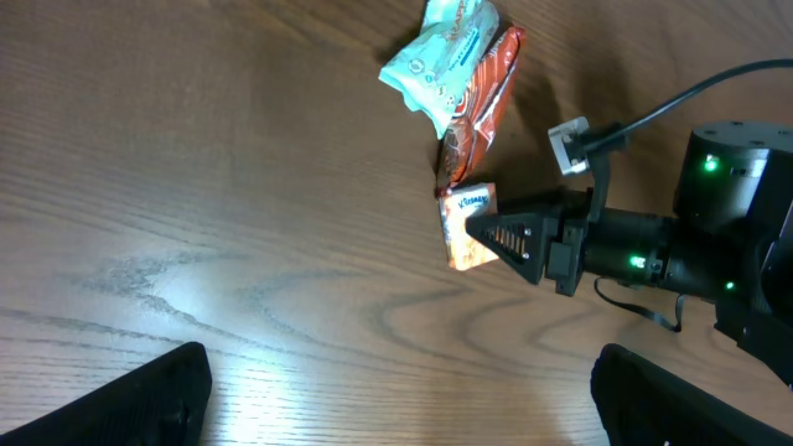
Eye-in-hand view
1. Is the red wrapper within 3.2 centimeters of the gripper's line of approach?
No.
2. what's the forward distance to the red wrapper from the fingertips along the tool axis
29.0 centimeters.
